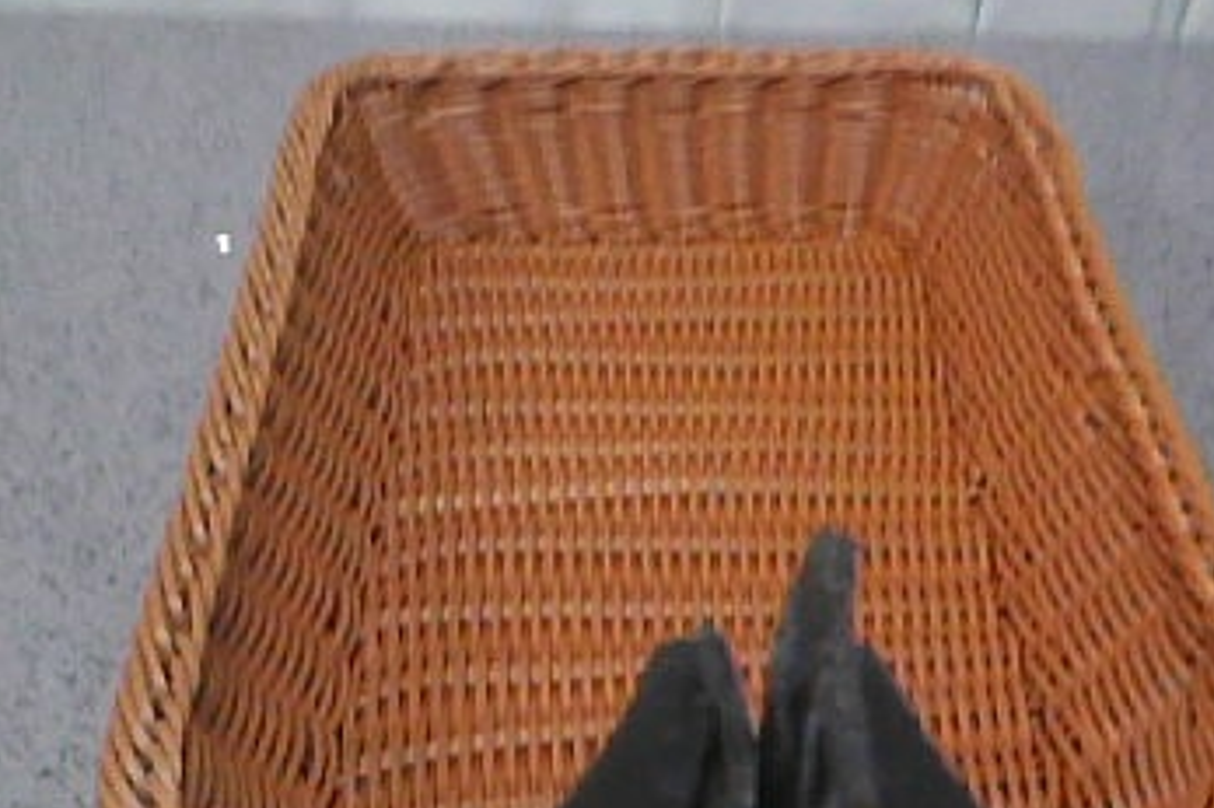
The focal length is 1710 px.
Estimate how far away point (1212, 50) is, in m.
0.768
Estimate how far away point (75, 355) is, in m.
0.540
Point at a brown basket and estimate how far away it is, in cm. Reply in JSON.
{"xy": [596, 323], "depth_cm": 54.9}
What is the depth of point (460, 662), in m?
0.428
